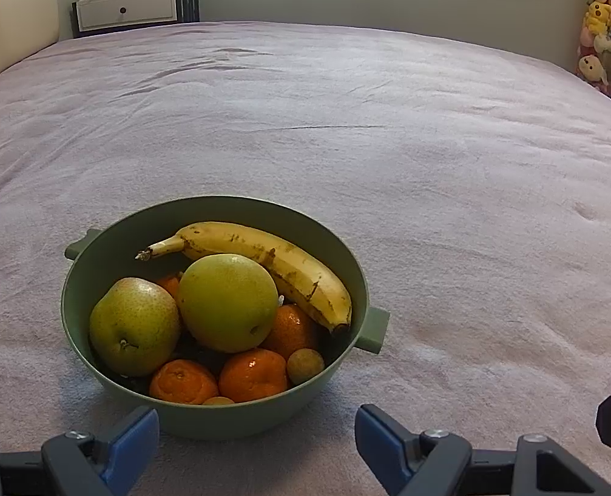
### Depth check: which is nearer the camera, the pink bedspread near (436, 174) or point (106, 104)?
The pink bedspread near (436, 174)

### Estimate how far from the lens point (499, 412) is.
11.6 inches

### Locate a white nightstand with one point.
(127, 9)

